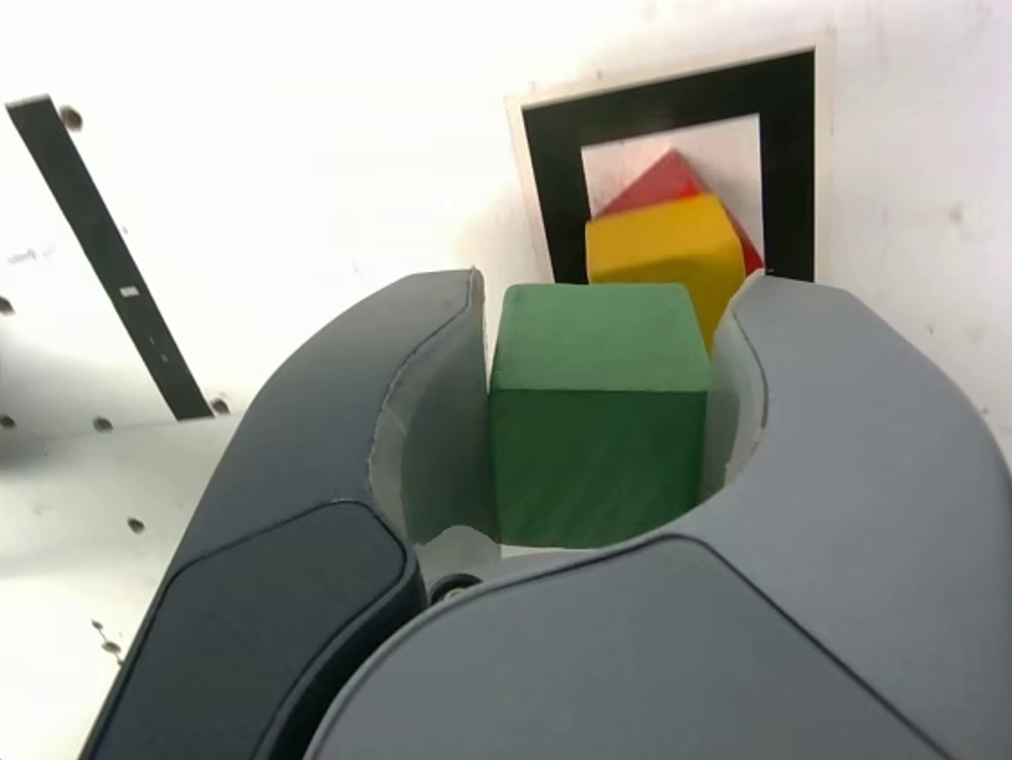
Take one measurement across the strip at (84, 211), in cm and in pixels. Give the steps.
Actual size ≈ 14.9 cm
Edge pixels: (26, 99), (193, 419)
Size in the image = sqrt((193 - 26)^2 + (419 - 99)^2) = 361 px
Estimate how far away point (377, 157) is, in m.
0.260
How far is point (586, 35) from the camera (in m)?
0.232
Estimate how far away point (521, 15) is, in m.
0.231
